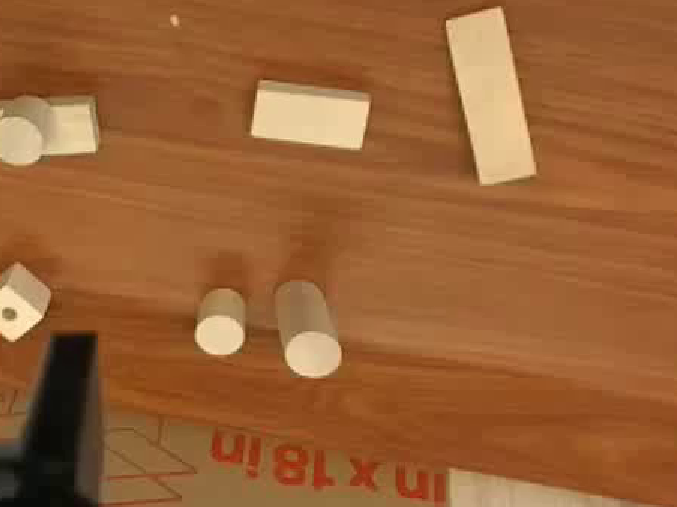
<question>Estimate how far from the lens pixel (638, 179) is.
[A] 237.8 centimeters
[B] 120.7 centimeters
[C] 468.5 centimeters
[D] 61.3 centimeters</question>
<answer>D</answer>
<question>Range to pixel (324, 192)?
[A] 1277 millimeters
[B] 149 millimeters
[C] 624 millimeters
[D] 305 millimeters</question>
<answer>C</answer>
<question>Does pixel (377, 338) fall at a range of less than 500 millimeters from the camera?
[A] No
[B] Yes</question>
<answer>A</answer>
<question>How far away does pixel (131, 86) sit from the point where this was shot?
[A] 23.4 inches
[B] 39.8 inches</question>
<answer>A</answer>
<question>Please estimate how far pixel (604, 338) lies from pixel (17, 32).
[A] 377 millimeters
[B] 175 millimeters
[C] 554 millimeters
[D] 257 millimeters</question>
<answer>A</answer>
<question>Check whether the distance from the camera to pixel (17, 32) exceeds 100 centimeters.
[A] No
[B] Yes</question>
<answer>A</answer>
